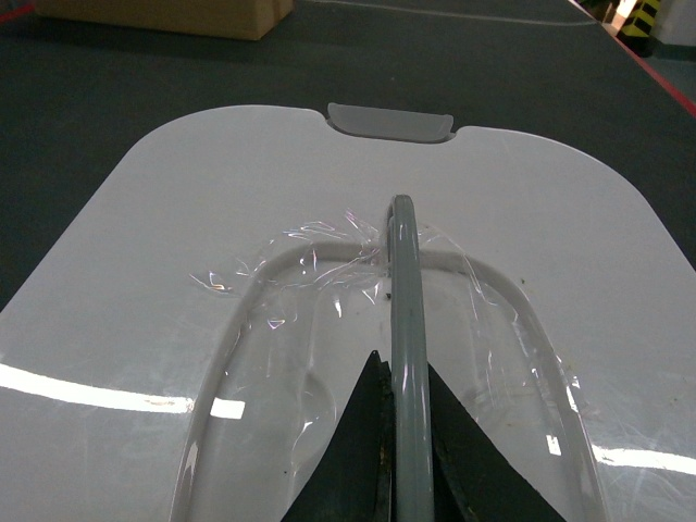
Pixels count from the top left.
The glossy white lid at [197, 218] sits 0.164 meters from the camera.
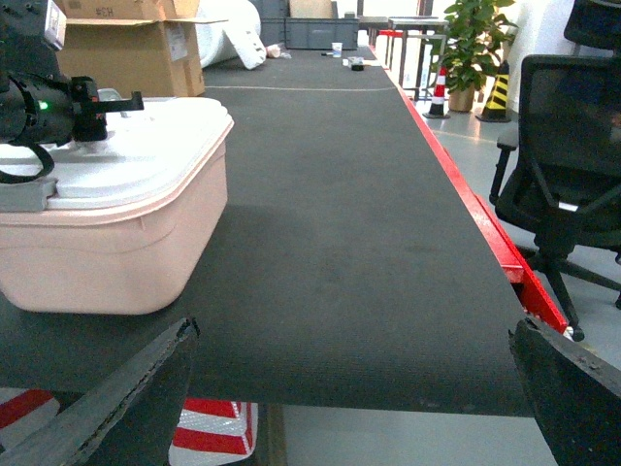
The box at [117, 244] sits 0.348 meters from the camera.
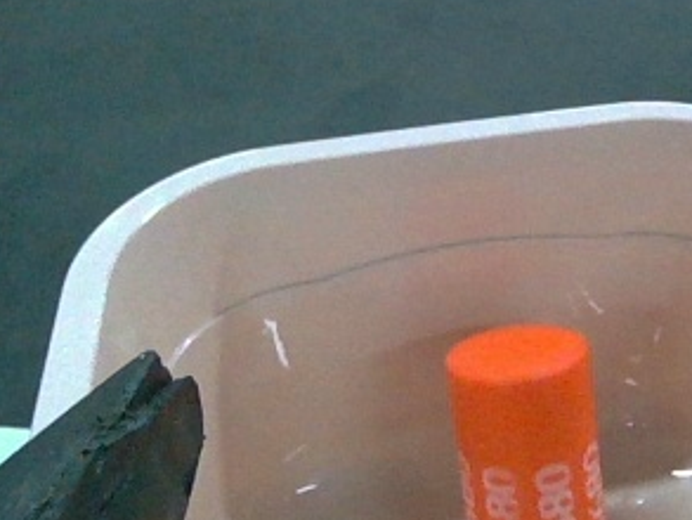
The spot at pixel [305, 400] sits 0.359 meters from the camera.
